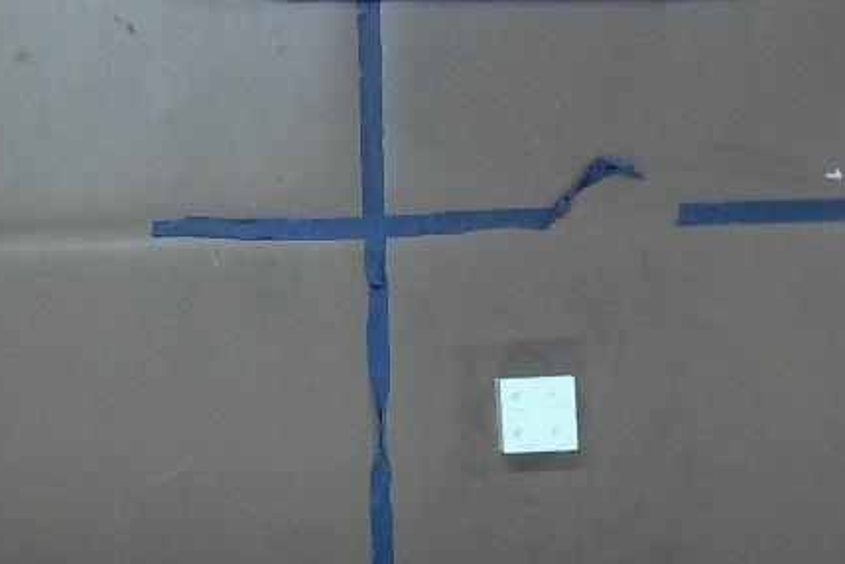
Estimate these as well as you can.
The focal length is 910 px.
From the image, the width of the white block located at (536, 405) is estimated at three centimetres.
